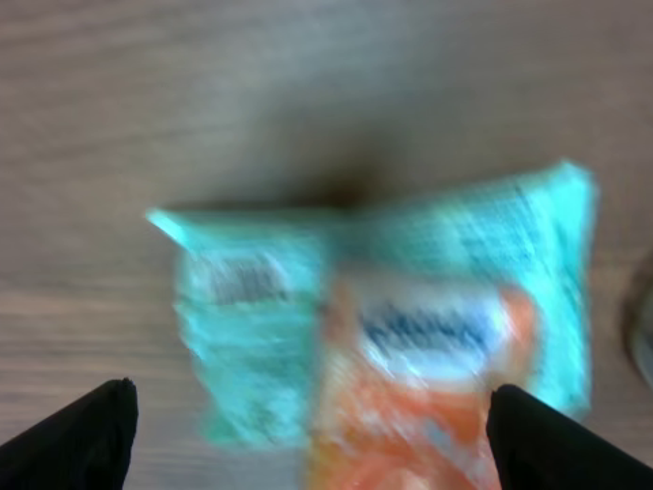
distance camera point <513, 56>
137 millimetres.
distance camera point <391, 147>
143 millimetres.
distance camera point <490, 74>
139 millimetres.
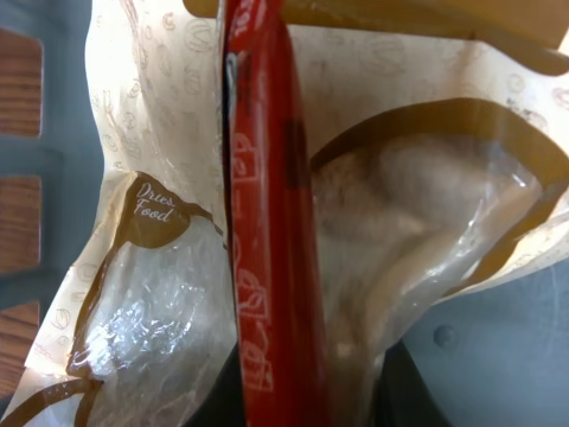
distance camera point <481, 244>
76 millimetres.
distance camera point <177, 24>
85 millimetres.
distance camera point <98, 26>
97 millimetres.
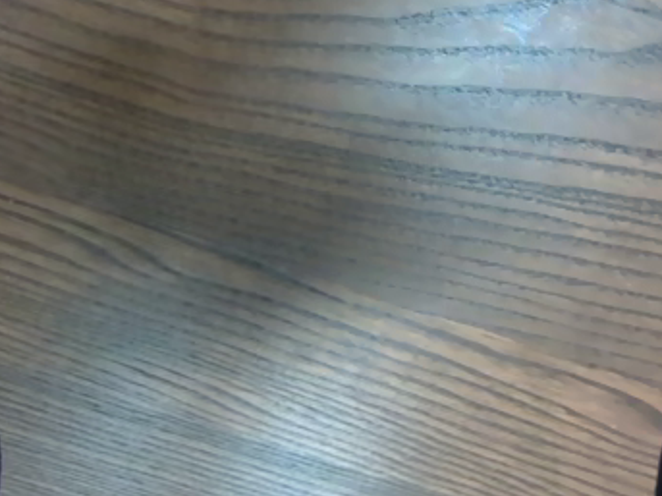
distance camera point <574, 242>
223 millimetres.
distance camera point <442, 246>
223 millimetres.
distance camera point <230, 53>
201 millimetres.
